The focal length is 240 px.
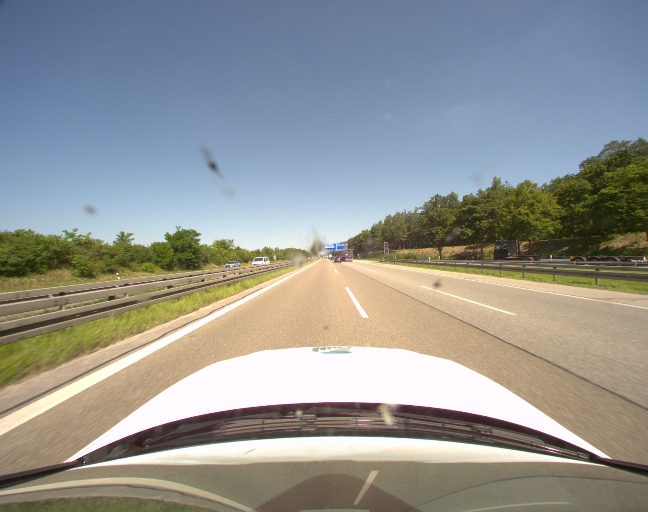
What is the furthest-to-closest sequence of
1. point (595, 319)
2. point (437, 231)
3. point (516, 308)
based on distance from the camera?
1. point (437, 231)
2. point (516, 308)
3. point (595, 319)

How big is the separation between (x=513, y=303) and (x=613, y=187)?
3743cm

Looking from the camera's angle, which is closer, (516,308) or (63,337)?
(63,337)

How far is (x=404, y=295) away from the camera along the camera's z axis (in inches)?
360

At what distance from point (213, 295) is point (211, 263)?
65.1 m

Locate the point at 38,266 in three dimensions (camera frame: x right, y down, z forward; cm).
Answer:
(-3228, 132, 2696)

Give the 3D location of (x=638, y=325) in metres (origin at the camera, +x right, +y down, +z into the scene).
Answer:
(6.28, 1.41, 4.92)

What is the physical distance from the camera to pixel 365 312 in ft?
21.3

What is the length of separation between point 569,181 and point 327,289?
169 feet

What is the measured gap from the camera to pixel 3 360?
311 cm

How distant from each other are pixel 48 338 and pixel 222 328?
2.76 m

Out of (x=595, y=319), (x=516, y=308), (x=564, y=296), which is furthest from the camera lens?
(x=564, y=296)

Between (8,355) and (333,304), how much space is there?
6274 millimetres

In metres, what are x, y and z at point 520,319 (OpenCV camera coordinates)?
(4.39, 1.46, 5.55)

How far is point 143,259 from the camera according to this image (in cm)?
4301

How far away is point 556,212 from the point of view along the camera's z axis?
38.1 meters

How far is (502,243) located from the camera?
3794 cm

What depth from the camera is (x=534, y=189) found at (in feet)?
132

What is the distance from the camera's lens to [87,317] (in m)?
4.51

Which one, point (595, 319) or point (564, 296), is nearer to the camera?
point (595, 319)

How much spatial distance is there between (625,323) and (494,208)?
4870cm

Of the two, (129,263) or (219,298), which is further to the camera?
(129,263)

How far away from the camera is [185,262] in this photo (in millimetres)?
52828
